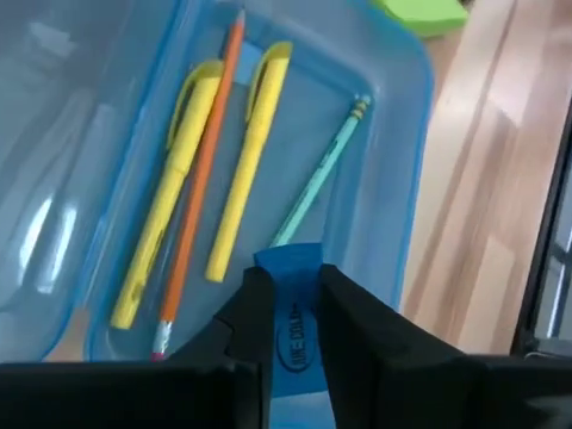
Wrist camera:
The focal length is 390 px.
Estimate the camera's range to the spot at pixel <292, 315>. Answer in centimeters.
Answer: That's 10.4 cm.
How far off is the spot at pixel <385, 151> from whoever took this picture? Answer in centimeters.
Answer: Its depth is about 26.5 cm.
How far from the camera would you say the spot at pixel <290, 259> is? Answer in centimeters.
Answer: The depth is 10.7 cm.
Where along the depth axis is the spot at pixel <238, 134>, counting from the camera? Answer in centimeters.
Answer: Approximately 21.1 cm.
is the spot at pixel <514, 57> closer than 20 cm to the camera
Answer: no
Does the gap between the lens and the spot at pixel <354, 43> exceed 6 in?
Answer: yes
